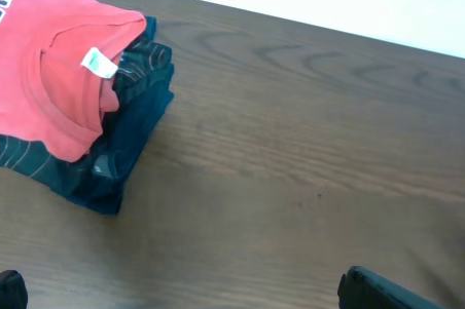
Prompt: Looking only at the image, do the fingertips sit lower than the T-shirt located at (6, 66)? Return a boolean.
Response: true

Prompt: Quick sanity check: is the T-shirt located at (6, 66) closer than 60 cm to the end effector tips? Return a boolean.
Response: true

